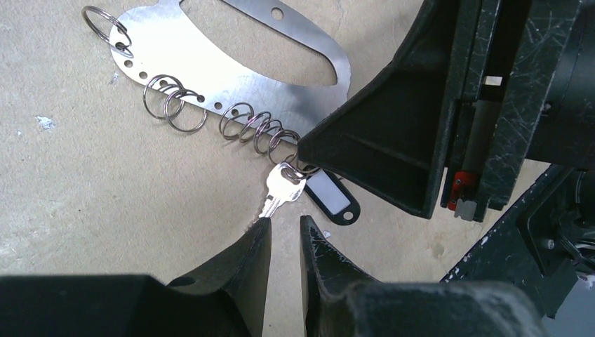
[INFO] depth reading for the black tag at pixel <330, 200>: 197 mm
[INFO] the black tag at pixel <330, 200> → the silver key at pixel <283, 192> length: 32 mm
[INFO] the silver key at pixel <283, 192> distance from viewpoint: 188 mm
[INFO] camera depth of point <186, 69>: 166 mm
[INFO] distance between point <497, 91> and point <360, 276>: 75 mm
